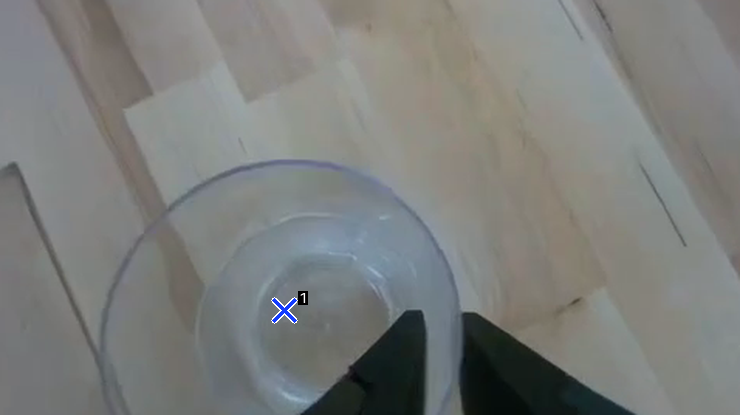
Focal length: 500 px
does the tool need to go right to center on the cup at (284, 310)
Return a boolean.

False

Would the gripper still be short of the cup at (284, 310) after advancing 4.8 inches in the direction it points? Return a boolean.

False

